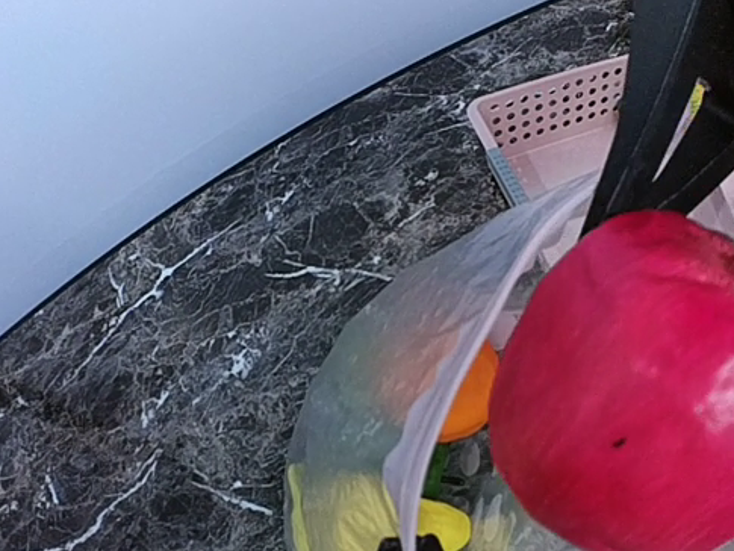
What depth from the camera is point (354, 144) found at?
0.574m

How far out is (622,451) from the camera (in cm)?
7.2

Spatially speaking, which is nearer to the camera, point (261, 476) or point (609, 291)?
point (609, 291)

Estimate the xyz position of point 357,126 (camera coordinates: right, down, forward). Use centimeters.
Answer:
(-1.2, -17.3, 58.7)

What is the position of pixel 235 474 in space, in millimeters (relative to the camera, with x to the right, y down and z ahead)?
(-114, 169, 414)

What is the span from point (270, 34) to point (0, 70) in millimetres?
302

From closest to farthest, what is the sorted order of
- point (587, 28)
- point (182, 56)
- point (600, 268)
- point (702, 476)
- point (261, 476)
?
point (702, 476) → point (600, 268) → point (261, 476) → point (182, 56) → point (587, 28)

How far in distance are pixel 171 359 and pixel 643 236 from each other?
48.3 cm

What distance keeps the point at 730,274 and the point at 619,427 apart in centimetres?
3.6

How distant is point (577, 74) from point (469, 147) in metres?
0.138

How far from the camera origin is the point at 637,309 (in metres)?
0.076

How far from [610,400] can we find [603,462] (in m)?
0.010

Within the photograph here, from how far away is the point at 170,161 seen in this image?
59.4 cm

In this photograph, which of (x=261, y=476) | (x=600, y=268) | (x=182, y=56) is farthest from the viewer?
(x=182, y=56)

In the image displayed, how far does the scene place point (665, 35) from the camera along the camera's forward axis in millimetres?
86

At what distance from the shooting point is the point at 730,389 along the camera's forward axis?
64 mm

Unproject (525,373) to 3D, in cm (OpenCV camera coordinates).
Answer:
(2.9, 1.8, 9.1)

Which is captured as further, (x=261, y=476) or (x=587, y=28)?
(x=587, y=28)

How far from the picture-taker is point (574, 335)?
0.083 m

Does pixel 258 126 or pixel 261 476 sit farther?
pixel 258 126

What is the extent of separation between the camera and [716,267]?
7.9 cm

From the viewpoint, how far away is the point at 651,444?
0.069 m

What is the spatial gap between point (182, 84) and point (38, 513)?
499 mm
